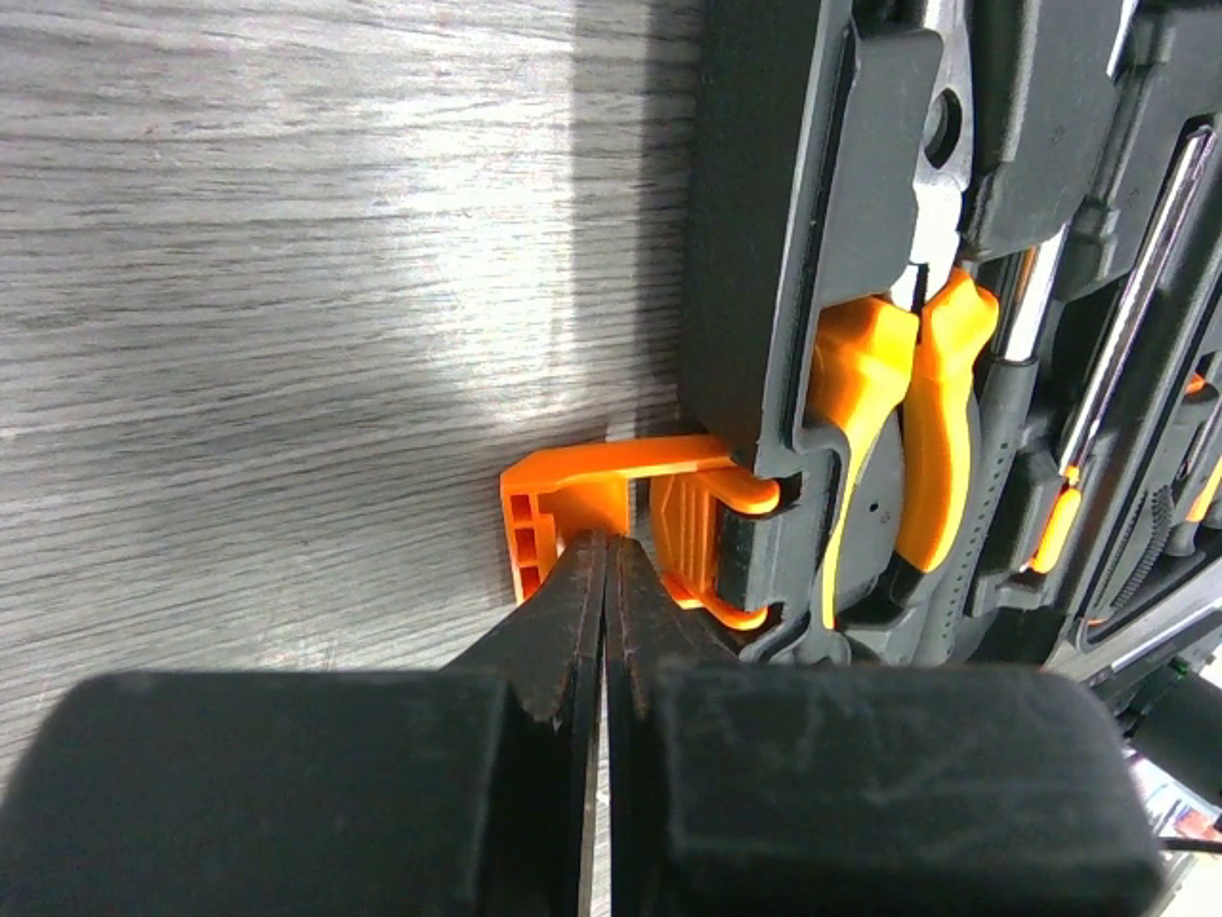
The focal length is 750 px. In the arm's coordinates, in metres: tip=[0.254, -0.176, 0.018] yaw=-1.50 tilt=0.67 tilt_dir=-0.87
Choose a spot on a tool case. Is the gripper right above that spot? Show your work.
Tool case: pixel (1083, 119)
Going straight down, the gripper lands at: (584, 531)
Offset right in the picture ≈ 0.083 m
Offset up in the picture ≈ 0.078 m
Picture right, in the arm's axes = (cos(yaw), sin(yaw)) = (cos(-1.50), sin(-1.50)) = (0.071, -0.997)
Picture up, in the arm's axes = (-sin(yaw), cos(yaw)) = (0.997, 0.071)
Move = offset right × picture right + offset up × picture up = 0.083 × (0.071, -0.997) + 0.078 × (0.997, 0.071) = (0.084, -0.077) m
Goal = tip + move = (0.254, -0.176) + (0.084, -0.077) = (0.338, -0.253) m
Length of the move = √(0.084² + (-0.077)²) = 0.114 m
Lined up (within 0.02 m)? 0.114 ≥ 0.02, so no
